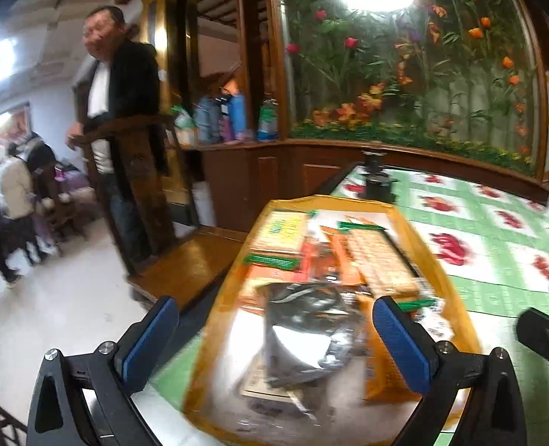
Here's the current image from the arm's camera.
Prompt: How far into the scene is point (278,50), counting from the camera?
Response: 118.1 cm

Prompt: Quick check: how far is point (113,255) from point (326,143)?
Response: 200.1 cm

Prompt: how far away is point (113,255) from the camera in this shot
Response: 173.1 cm

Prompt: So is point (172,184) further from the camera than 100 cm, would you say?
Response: yes

